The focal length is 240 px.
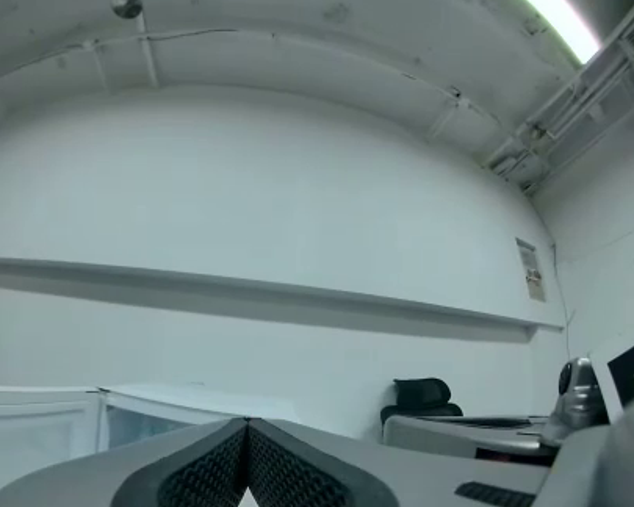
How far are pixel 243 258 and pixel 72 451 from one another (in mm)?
955

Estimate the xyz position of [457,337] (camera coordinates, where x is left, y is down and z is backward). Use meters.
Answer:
(-0.956, 0.503, -1.480)

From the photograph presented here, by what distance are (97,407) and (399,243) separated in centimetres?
152.4

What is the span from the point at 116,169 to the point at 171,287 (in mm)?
820

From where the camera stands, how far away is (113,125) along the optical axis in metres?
1.217

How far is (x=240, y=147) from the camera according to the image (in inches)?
54.47

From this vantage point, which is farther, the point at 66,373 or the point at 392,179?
the point at 392,179

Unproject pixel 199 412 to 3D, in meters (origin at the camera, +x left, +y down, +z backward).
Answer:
(0.205, 0.293, -0.333)

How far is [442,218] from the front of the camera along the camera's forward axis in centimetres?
168.8

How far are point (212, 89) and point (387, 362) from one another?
7.366ft

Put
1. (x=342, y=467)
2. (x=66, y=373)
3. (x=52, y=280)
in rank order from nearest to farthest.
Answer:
(x=342, y=467) → (x=66, y=373) → (x=52, y=280)

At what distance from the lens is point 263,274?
1068mm

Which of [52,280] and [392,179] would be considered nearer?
[52,280]

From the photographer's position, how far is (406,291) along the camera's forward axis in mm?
1304

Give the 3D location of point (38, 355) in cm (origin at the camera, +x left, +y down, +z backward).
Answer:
(142.1, 47.4, -59.9)

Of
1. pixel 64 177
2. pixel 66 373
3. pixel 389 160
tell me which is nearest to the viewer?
pixel 66 373

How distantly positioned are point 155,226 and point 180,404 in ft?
3.156

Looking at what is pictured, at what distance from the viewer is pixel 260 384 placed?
0.975 meters

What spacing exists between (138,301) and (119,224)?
41.8cm

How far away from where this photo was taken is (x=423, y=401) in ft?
3.630

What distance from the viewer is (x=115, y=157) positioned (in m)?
1.106

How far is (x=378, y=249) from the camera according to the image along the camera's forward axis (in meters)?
1.355

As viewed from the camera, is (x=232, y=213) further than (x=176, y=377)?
Yes
